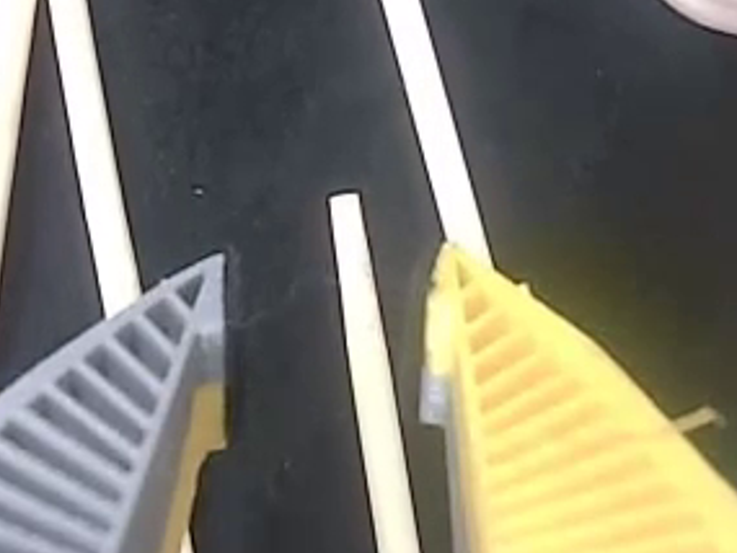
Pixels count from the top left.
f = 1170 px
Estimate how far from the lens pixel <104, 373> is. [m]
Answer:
0.109 metres
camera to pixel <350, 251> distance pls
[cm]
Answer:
17.6 centimetres
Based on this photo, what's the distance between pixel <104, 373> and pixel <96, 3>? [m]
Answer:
0.086 metres
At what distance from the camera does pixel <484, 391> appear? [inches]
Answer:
4.6 inches
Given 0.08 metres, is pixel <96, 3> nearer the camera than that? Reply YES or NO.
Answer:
NO
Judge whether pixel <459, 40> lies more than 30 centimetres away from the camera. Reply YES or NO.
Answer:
NO
